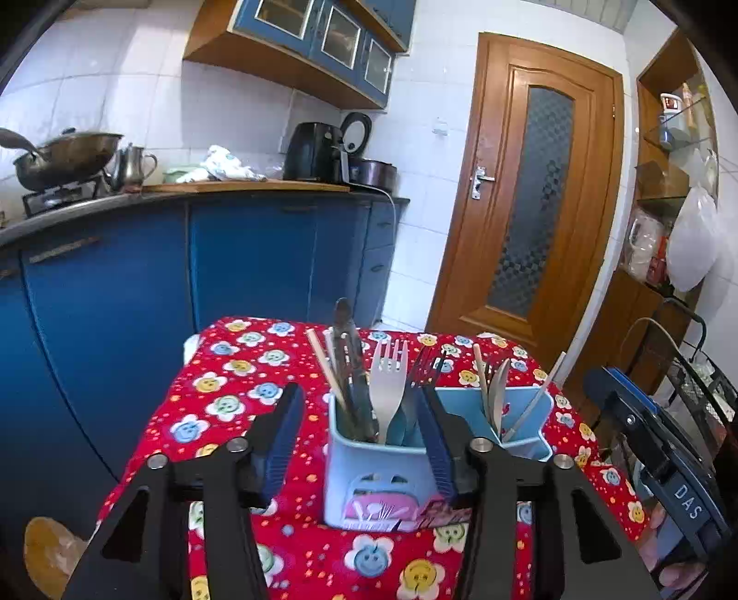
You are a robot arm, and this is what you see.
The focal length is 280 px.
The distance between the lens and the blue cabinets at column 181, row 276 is 53.0 cm.
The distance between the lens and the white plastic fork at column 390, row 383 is 19.6 cm.
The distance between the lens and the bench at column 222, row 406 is 27.4 cm.
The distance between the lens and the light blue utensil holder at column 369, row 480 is 15.8 cm.
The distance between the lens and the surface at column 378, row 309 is 172.8 cm.
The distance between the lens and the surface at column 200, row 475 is 6.4 cm.
